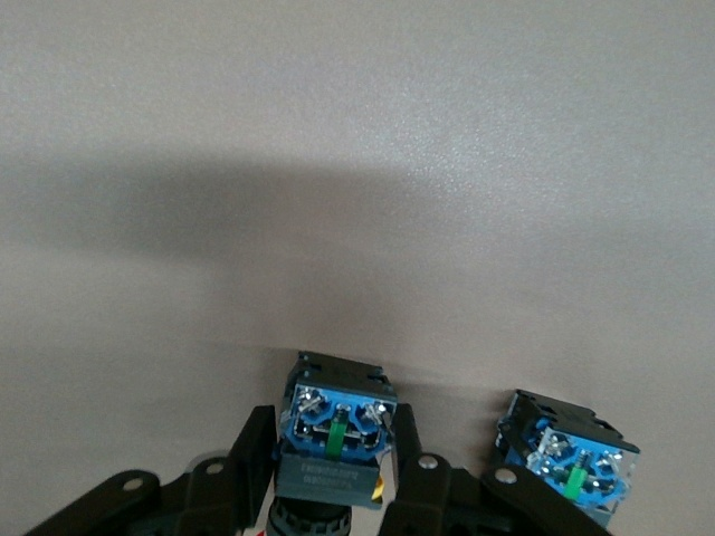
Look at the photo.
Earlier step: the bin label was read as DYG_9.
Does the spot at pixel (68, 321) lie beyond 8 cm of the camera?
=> Yes
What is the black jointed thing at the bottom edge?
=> the gripper's fingers
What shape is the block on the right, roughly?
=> boxy
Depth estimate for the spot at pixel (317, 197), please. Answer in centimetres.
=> Approx. 15 cm
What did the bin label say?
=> DYG_9
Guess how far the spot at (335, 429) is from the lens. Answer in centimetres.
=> Approx. 13 cm
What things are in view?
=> Two blue and black blocks with green parts, black gripper fingers and a plain grey surface.
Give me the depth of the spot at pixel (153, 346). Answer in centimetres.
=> Approx. 15 cm
